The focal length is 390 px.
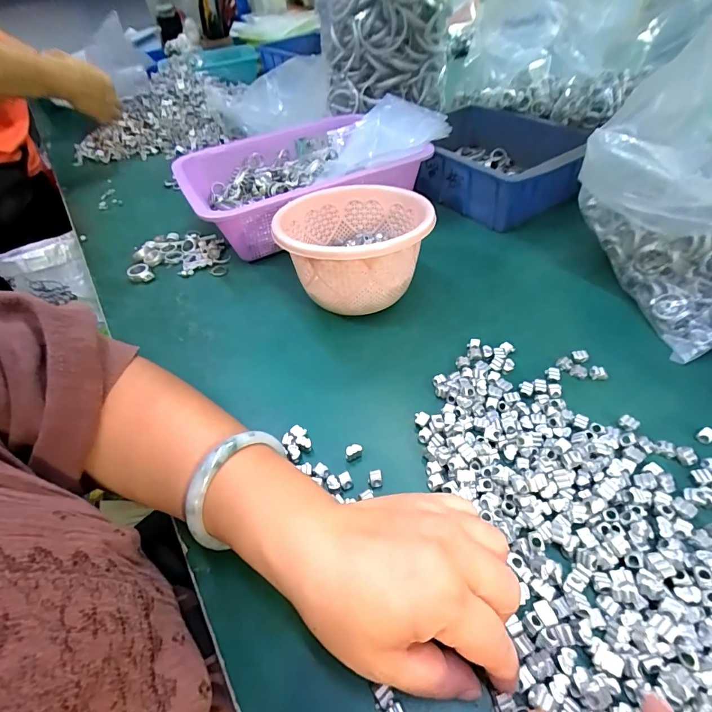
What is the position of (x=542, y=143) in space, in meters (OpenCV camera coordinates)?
(0.276, -0.314, 0.581)

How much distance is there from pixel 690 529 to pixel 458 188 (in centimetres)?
43.5

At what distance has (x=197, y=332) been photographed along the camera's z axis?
0.40 metres

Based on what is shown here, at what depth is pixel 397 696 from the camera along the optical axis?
0.638ft

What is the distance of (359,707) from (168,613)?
10.7 centimetres

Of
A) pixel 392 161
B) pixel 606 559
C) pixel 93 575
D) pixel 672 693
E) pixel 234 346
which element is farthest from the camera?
pixel 392 161

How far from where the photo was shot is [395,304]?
40.8cm

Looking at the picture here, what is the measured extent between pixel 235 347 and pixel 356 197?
204 millimetres

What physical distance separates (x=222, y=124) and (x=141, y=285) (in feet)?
1.75

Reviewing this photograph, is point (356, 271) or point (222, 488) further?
point (356, 271)

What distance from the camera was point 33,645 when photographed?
0.416 feet

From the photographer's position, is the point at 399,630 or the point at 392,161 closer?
the point at 399,630

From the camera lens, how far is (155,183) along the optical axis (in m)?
0.70

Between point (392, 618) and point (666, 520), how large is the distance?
0.617 ft

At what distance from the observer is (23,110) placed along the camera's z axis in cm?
68.2

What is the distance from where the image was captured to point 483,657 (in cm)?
16.6

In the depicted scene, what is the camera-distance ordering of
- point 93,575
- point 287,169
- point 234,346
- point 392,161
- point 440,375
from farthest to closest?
point 287,169, point 392,161, point 234,346, point 440,375, point 93,575

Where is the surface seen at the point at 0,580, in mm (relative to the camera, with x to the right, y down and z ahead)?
(-119, 75, 131)

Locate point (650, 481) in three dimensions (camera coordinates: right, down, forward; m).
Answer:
(0.191, 0.082, 0.255)

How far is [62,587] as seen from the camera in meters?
0.14

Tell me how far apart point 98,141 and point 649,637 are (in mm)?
1070

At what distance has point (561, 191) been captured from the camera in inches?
19.85

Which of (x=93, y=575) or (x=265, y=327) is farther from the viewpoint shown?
(x=265, y=327)
